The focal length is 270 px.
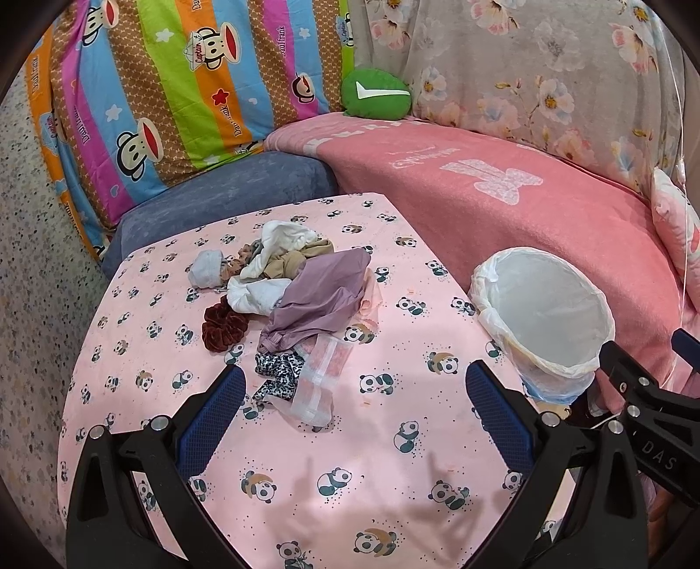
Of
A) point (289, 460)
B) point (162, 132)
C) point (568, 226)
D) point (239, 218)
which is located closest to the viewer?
point (289, 460)

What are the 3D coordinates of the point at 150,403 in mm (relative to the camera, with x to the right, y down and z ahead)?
(-254, 144, 237)

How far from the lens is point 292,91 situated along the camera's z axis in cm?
90.3

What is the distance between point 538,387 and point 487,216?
34.1cm

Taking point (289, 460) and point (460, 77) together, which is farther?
point (460, 77)

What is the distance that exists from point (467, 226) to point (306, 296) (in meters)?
0.400

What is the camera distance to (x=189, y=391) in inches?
10.07

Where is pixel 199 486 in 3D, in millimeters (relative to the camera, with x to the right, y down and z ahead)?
(-154, 196, 176)

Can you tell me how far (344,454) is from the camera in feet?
0.692

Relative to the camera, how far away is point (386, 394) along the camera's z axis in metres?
0.254

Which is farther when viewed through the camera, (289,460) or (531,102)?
(531,102)

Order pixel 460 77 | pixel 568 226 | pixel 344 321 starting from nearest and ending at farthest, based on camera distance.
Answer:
pixel 344 321
pixel 568 226
pixel 460 77

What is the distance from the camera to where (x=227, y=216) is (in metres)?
0.659

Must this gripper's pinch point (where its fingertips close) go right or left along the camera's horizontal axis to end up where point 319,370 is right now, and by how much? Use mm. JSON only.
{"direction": "left", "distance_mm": 38}

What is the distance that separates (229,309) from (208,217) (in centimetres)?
43.4

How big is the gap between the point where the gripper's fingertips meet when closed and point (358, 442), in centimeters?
14.0

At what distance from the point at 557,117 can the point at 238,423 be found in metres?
1.216

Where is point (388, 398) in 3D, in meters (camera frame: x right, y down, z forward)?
(0.032, 0.111, 0.251)

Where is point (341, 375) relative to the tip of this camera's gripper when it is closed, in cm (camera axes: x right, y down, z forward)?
(-1.6, 5.8, 14.1)

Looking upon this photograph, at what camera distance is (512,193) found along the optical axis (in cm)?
48.8

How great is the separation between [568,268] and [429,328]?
29.5 cm

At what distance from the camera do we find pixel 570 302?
368 mm

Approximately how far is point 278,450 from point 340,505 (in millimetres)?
78

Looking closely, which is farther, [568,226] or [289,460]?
[568,226]

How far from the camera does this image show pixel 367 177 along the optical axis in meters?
0.681

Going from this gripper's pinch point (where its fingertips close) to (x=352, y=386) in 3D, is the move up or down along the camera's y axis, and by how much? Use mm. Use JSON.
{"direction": "down", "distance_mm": 67}

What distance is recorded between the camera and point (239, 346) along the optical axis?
0.992 ft
